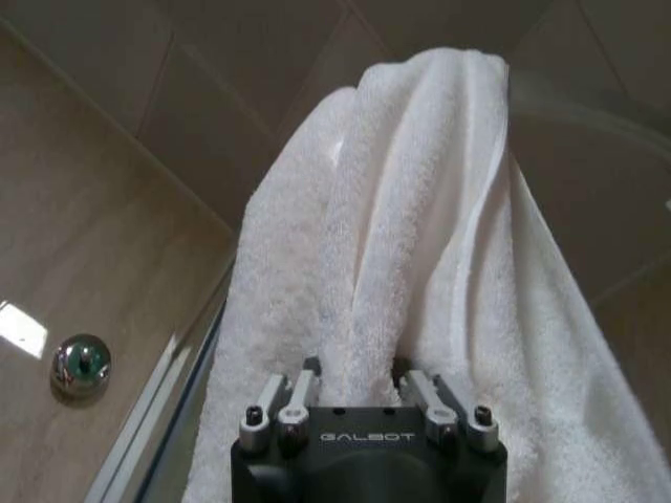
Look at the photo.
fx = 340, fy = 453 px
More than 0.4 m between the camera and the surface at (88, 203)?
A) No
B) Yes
B
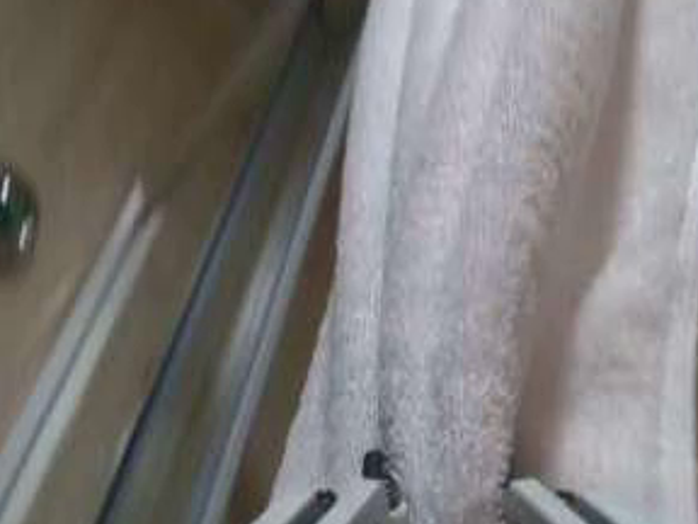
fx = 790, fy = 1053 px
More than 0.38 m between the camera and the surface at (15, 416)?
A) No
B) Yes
B
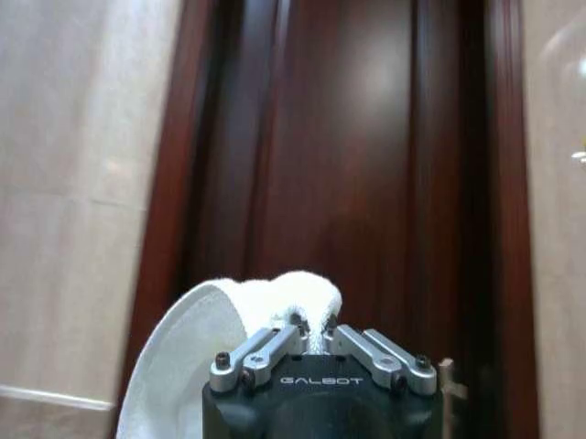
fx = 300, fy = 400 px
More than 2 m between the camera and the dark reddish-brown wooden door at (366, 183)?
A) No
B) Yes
A
